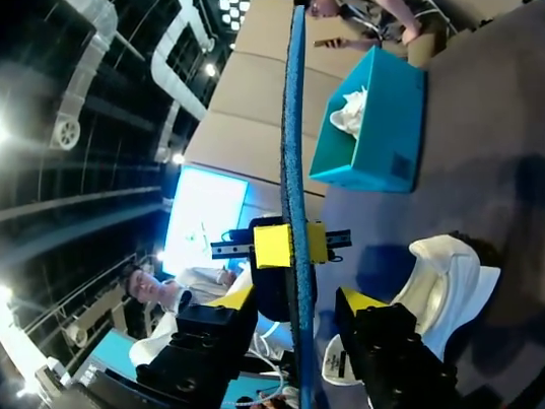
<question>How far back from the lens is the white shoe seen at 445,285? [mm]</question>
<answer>145 mm or so.</answer>
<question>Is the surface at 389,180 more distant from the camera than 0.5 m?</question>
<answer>No</answer>
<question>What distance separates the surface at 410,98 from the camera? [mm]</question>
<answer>About 337 mm from the camera.</answer>
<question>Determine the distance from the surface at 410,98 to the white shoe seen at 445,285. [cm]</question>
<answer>The distance is about 37.8 cm.</answer>
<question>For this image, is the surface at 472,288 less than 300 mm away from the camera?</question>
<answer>Yes</answer>
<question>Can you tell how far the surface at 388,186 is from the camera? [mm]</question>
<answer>Estimated at 384 mm.</answer>
